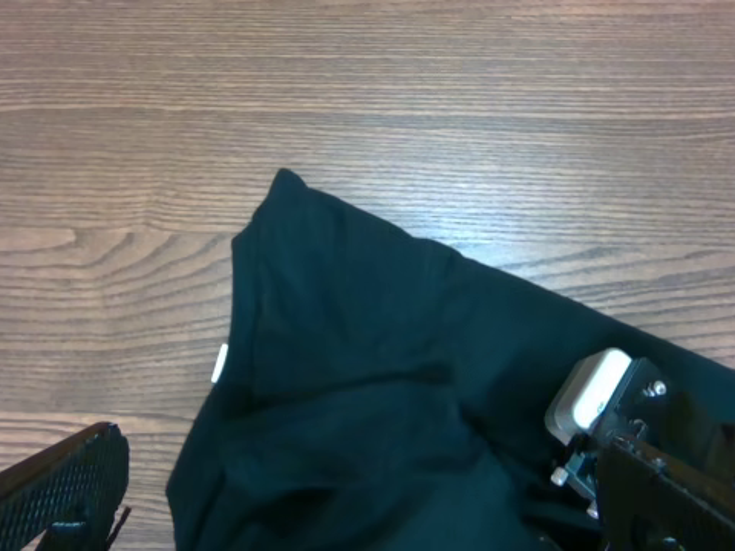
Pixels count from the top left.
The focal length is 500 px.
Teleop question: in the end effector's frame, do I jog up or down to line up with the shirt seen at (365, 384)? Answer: down
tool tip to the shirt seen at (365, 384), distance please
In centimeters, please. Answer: about 23.4 cm
